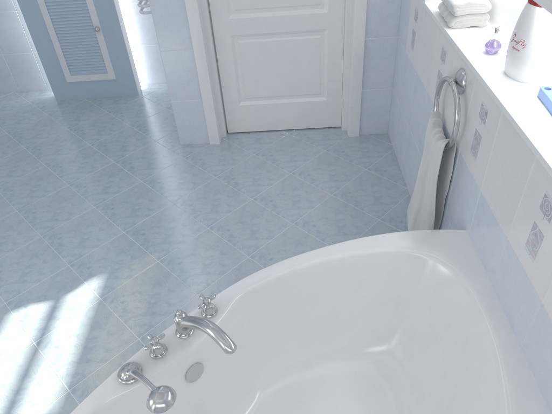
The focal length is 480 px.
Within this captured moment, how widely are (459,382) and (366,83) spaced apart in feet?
6.55

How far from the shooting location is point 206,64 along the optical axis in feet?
9.63

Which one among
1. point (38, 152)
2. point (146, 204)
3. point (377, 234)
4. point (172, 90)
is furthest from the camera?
point (38, 152)

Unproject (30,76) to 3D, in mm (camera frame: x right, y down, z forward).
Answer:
(-2083, -1109, 4055)

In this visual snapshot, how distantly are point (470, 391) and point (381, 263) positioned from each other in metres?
0.54

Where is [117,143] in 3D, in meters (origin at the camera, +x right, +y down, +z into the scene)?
(-1.12, -0.45, 3.40)

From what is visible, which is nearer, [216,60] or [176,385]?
[176,385]

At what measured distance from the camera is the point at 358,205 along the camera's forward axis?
2.72 m

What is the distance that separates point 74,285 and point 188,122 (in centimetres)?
134

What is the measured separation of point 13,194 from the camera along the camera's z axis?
118 inches

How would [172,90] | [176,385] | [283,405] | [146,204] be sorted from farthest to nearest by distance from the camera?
[172,90] > [146,204] > [283,405] > [176,385]

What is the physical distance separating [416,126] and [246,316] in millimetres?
1426

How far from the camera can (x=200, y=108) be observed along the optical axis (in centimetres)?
314

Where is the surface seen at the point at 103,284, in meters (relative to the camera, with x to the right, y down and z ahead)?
(-0.85, 0.39, 2.37)

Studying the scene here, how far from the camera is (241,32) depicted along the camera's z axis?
294cm

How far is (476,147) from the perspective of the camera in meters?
1.74

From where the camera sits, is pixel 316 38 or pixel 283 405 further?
pixel 316 38

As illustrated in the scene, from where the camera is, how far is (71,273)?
245 cm

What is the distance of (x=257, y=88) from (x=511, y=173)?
6.66 ft

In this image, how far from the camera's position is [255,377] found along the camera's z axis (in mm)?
1855

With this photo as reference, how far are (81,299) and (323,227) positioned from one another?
4.18 ft

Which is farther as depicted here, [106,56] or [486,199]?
[106,56]

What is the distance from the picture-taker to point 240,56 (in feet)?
9.97
